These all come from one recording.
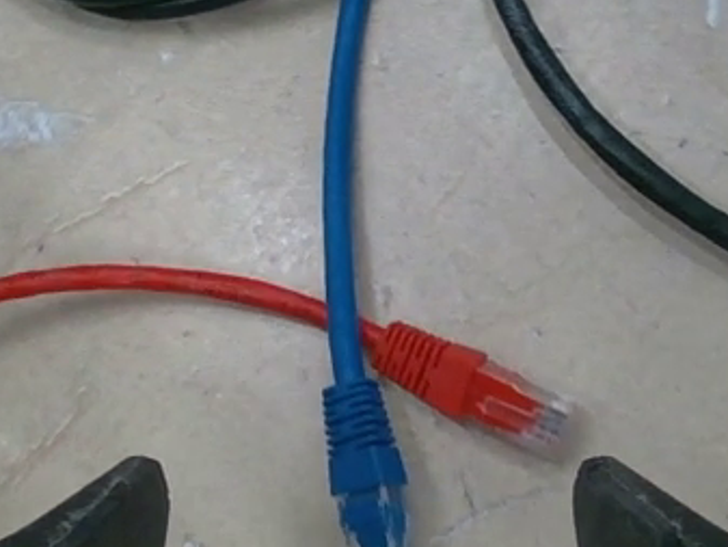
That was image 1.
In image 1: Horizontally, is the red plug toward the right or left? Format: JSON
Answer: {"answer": "right"}
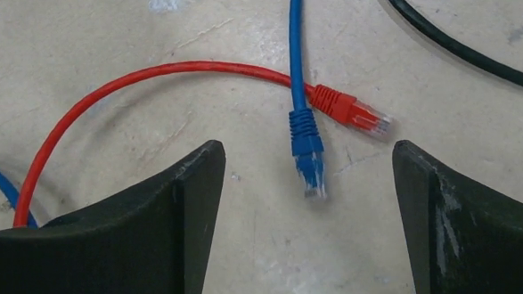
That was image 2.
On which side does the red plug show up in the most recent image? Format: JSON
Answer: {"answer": "right"}
